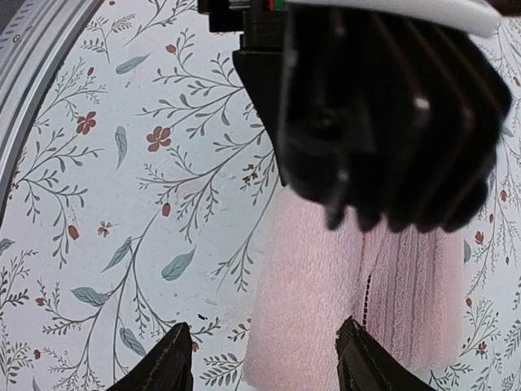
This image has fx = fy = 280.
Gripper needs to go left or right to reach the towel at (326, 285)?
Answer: right
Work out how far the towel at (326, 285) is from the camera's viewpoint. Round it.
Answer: about 12 centimetres
